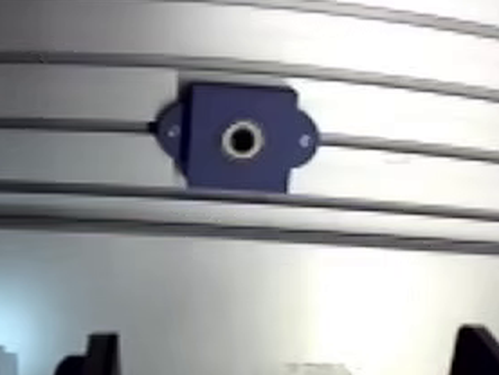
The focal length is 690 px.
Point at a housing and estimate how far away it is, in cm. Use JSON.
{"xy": [200, 116], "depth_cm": 47.8}
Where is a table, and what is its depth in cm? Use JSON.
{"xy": [127, 291], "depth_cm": 54.6}
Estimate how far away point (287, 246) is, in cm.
53.2
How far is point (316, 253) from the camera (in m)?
0.534
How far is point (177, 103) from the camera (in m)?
0.495
